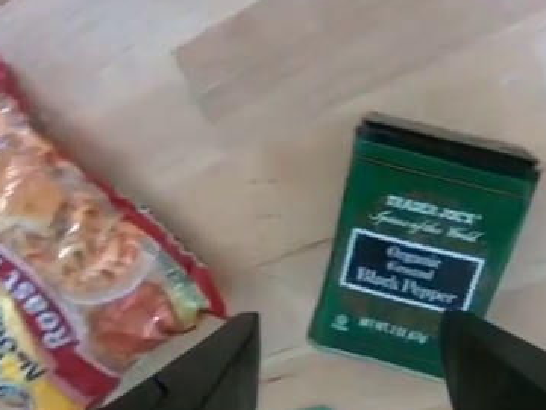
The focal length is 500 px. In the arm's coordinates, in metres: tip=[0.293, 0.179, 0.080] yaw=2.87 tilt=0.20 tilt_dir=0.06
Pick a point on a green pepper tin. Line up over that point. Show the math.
Green pepper tin: pixel (425, 249)
Where the gripper would land: (380, 239)
Offset right in the picture ~ 0.015 m
Offset up in the picture ~ -0.002 m
Picture right, in the arm's axes = (cos(yaw), sin(yaw)) = (cos(2.87), sin(2.87)) = (-0.963, 0.268)
Picture up, in the arm's axes = (-sin(yaw), cos(yaw)) = (-0.268, -0.963)
Move = offset right * picture right + offset up * picture up = 0.015 * (-0.963, 0.268) + (-0.002) * (-0.268, -0.963) = (-0.014, 0.006) m
New position = tip + move = (0.293, 0.179) + (-0.014, 0.006) = (0.279, 0.185) m
Distance to move = sqrt((-0.014)**2 + 0.006**2) = 0.015 m
Lined up already (within 0.02 m)? 0.015 < 0.02, so yes
